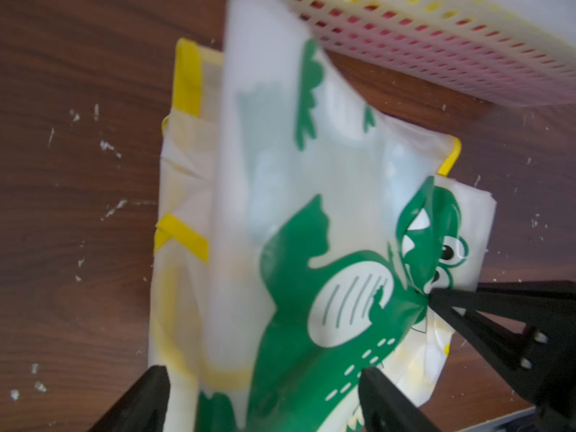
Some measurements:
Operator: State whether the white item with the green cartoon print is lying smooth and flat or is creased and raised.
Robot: It is creased and raised, with part of it lifted up toward the camera.
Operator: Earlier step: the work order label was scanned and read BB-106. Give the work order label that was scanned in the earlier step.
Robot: The scanned work order label was BB-106.
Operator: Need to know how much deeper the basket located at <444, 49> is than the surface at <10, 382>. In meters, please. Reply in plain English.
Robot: Looks like 0.060 metres.
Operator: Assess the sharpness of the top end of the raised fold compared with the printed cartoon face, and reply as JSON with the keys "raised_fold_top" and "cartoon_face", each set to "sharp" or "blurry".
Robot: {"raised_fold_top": "blurry", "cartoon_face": "sharp"}
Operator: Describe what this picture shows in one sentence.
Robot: Black gripper fingers are around a white, yellow-edged sheet or bib-like item with a green cartoon character on it, lying on a worn dark wooden surface near a pink and yellowish perforated basket.
